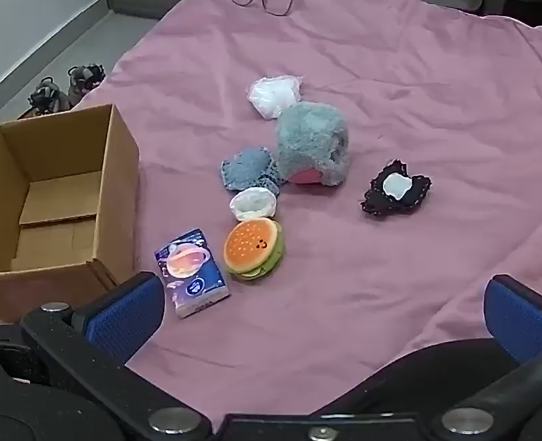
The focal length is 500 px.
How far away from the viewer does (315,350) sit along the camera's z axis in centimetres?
41.2

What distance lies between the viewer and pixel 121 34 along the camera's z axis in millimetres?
1704

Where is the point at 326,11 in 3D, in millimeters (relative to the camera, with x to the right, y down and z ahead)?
(83, -323, 725)

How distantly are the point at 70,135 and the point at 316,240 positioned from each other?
300 millimetres

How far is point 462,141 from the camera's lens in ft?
1.73

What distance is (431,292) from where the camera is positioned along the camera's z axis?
42.0cm

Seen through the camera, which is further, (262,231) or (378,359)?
(262,231)

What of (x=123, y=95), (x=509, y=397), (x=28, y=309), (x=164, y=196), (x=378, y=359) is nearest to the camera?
(x=509, y=397)

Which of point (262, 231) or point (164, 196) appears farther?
point (164, 196)

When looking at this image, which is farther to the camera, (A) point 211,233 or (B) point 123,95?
(B) point 123,95

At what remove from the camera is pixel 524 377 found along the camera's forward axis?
66 millimetres

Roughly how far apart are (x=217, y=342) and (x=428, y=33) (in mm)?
512

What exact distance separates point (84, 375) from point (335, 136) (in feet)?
1.41

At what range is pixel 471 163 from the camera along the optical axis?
19.90 inches

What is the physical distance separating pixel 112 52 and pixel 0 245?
1.31 meters

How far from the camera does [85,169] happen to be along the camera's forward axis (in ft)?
1.90

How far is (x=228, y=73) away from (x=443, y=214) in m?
0.36

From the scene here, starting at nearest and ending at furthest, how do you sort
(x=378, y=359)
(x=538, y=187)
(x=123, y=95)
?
(x=378, y=359) < (x=538, y=187) < (x=123, y=95)

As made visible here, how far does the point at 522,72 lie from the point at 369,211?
316 mm

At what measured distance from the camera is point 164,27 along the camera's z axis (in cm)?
76.0

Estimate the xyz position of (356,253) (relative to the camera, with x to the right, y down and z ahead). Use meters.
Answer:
(0.079, 0.032, 0.462)

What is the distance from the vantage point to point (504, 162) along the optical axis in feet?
1.64

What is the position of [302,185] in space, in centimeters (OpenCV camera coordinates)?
(3.3, -3.7, 52.5)
